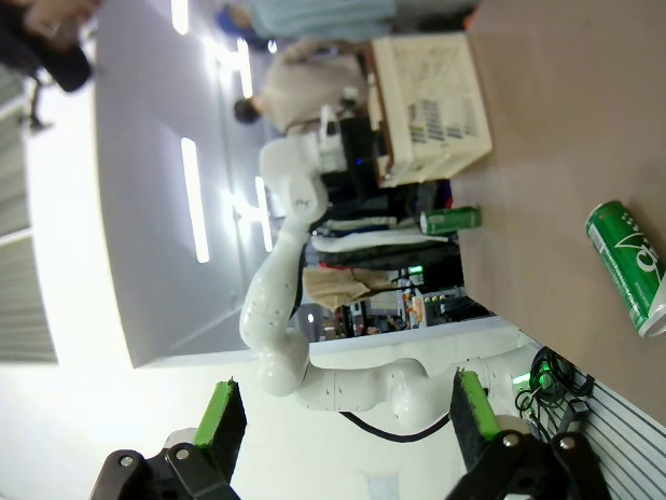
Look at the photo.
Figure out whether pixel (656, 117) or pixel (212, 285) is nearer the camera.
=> Pixel (656, 117) is closer.
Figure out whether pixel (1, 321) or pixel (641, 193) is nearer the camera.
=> Pixel (641, 193) is closer.
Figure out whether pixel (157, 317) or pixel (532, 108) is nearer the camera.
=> Pixel (532, 108) is closer.
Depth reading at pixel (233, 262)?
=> 362 centimeters from the camera.
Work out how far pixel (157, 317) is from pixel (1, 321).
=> My estimate is 120 centimeters.
